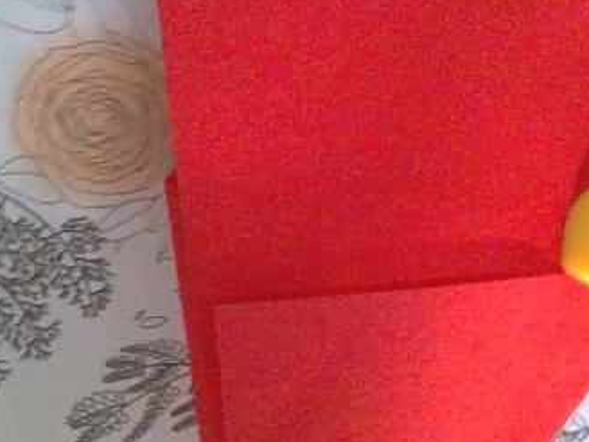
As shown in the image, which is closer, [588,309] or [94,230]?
[588,309]

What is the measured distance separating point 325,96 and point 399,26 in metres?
0.021

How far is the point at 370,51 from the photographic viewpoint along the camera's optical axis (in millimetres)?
141

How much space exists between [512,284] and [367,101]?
0.045 m

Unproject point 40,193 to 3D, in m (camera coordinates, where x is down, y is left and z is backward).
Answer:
(-0.006, 0.058, -0.165)

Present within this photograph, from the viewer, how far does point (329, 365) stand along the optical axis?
0.126m

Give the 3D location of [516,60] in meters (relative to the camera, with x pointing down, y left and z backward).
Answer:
(-0.032, -0.044, -0.140)

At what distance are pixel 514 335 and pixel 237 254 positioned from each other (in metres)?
0.053

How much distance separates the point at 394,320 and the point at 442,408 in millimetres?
19

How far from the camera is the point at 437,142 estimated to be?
13.6 cm

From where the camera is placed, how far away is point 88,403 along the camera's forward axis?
156 mm

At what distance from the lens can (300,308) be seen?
12.8 centimetres

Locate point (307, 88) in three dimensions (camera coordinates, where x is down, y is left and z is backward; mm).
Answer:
(-25, -3, -139)

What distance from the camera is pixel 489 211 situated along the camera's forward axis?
13.3cm

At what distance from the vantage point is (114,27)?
17.9 centimetres

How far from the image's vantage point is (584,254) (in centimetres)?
12.3

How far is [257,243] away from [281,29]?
0.043 metres

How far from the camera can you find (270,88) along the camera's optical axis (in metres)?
0.139

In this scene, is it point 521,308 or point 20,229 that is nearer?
point 521,308

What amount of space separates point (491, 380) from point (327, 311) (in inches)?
1.30

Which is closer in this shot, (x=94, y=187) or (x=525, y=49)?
(x=525, y=49)
